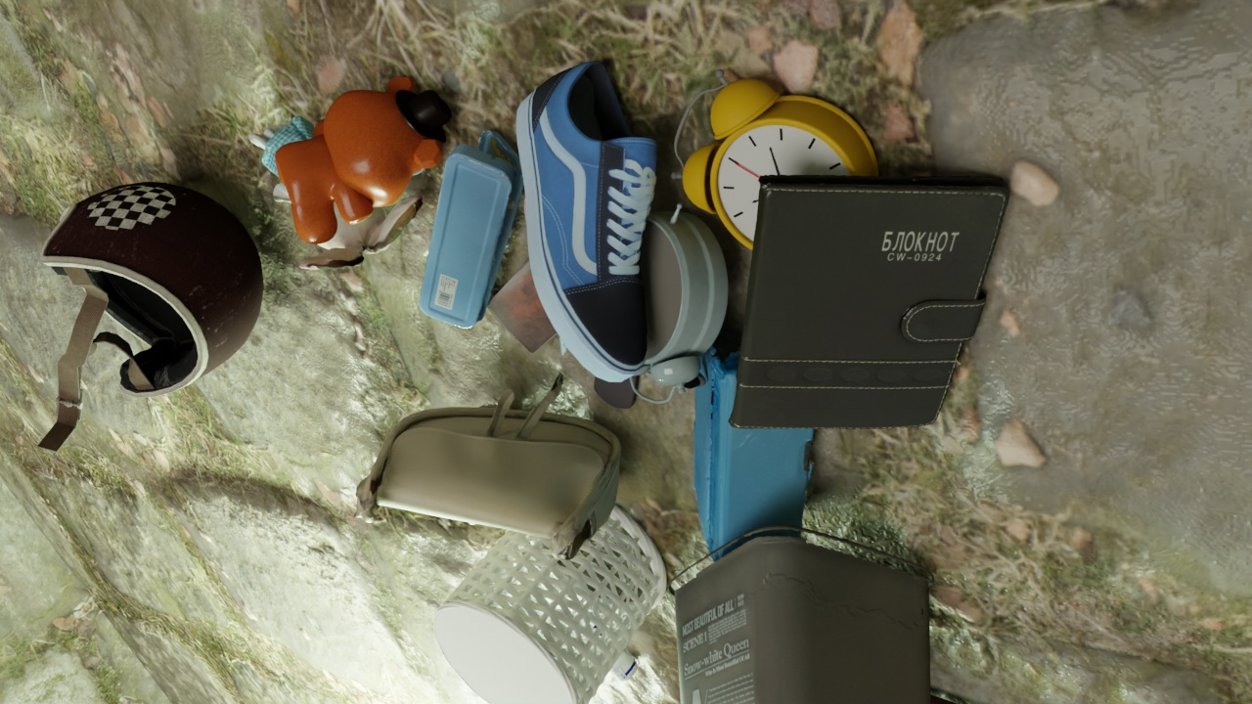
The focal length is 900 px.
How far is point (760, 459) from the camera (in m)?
0.75
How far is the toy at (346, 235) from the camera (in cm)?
88.9
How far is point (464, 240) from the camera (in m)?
0.80
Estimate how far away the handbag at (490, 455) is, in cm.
85.2
